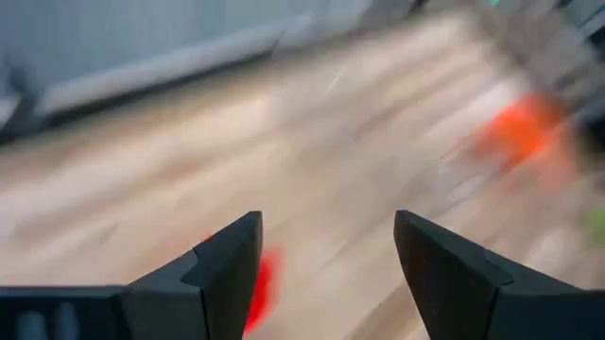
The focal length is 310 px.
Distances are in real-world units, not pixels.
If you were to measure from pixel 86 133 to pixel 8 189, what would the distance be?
0.251ft

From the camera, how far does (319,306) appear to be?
307 mm

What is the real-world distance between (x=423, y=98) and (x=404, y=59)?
0.237 feet

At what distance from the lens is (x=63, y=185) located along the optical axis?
27.6 cm

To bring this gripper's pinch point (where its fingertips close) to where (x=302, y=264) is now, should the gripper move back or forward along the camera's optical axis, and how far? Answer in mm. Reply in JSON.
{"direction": "forward", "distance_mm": 207}

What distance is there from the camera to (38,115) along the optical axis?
284 millimetres

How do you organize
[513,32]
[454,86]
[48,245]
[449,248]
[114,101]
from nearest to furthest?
[449,248] → [48,245] → [114,101] → [454,86] → [513,32]

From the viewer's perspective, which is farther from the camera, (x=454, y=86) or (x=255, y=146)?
(x=454, y=86)

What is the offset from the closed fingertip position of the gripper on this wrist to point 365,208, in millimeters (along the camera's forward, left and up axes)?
(253, -62, -23)

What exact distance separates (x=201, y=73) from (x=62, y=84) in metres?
0.135

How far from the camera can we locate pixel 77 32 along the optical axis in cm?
32.1

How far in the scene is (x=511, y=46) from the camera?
0.580 meters

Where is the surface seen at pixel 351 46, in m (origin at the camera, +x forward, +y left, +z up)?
(0.448, -0.068, 0.185)

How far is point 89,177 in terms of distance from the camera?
0.934 ft

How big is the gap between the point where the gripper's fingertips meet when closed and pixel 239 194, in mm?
227

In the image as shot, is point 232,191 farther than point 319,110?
No

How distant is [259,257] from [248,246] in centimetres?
1.6

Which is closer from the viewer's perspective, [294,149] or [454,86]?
[294,149]

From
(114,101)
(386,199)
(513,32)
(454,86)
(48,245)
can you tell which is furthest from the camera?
(513,32)

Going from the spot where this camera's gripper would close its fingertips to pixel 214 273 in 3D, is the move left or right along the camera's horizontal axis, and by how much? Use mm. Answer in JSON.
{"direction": "left", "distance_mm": 29}

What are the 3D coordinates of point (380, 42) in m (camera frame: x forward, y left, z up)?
(0.471, -0.117, 0.200)

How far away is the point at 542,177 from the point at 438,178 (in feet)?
0.672

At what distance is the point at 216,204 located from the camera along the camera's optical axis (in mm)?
312

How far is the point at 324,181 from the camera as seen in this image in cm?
35.8

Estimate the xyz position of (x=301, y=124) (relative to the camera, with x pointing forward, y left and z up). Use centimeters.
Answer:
(37.5, 0.4, 5.9)

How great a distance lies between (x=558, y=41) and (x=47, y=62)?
83.9 cm

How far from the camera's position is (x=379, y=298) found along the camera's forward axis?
32.9 cm
